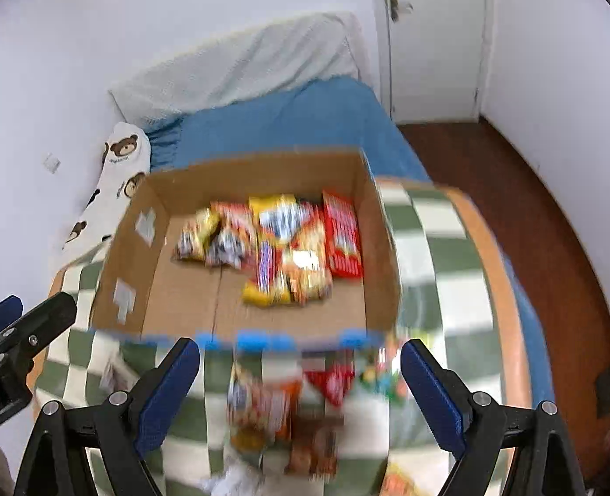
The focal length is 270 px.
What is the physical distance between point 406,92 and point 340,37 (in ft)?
2.451

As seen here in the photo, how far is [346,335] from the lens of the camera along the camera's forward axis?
13.08 inches

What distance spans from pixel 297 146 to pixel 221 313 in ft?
3.097

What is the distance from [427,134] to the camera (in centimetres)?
186.2

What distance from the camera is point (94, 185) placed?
42.75 inches

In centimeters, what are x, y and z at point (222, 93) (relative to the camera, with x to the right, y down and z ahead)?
(-51.2, -98.2, 146.5)

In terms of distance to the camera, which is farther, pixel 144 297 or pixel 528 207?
pixel 528 207

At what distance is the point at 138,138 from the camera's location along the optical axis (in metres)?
1.267

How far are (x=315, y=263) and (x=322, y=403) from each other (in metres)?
0.179

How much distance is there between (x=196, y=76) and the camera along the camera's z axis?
1.339m

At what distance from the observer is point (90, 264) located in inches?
16.25

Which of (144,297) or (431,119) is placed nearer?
(144,297)

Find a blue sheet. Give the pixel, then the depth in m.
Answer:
(283,122), 1.286 m

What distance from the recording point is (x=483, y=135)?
1.814 meters

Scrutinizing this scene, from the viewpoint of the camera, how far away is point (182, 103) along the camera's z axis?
56.94 inches

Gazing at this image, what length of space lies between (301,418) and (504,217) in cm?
167.8

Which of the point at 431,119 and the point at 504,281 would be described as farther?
the point at 431,119

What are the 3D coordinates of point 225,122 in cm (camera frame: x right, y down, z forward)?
(-44.1, -71.3, 137.1)

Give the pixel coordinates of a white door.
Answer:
(432, 47)

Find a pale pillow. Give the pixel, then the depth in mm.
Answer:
(235,73), 1386 mm
